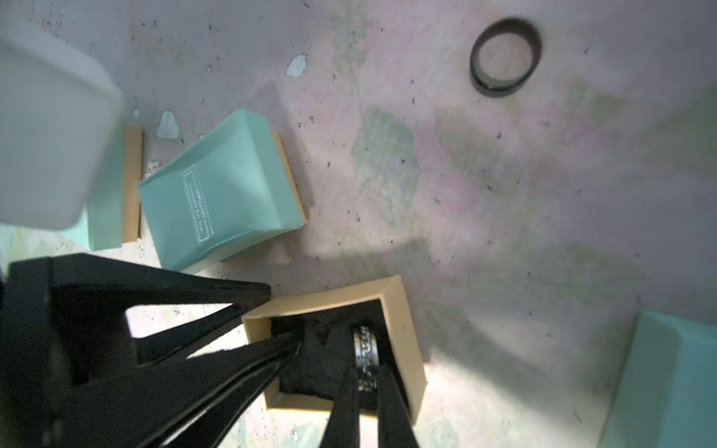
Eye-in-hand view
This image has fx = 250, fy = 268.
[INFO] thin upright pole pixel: Not in the image.
[INFO] the open tan square box seen at (400, 310) camera depth: 109 mm.
[INFO] the spot at (367, 428) camera distance: 135 mm.
